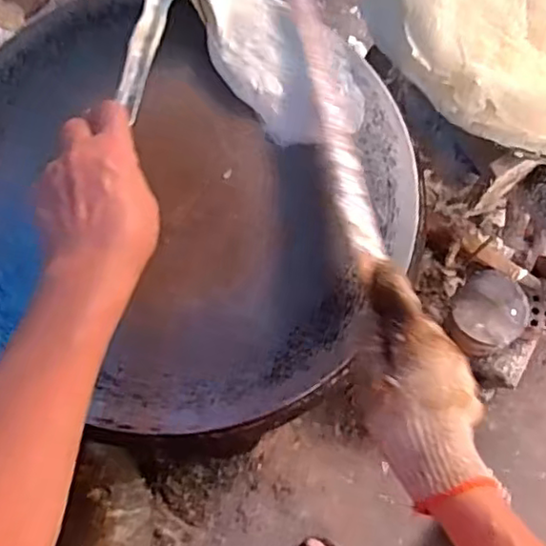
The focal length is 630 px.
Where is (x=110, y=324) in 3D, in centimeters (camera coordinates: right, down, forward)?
(-9.3, 3.0, 39.9)

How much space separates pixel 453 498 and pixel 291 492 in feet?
3.093

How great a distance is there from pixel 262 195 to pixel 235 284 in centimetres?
7.4

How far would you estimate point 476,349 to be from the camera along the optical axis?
3.463ft

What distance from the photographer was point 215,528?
1.251m

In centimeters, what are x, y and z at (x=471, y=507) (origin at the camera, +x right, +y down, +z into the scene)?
(11.8, 13.8, 36.0)

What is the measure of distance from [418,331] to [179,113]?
25.8cm

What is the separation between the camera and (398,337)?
415 mm

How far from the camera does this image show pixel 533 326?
102.9cm

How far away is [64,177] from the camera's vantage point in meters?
0.412

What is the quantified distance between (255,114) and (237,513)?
0.950 metres

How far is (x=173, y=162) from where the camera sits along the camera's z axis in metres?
0.506

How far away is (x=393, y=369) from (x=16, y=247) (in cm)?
30.0

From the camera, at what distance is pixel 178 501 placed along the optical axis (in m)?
1.218

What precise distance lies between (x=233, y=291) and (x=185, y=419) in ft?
0.328

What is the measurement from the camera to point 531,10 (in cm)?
60.4

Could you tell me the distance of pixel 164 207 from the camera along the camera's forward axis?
0.497 metres

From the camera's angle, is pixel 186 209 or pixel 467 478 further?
pixel 186 209

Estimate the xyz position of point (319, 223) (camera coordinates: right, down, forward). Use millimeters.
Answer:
(41, -40, 511)
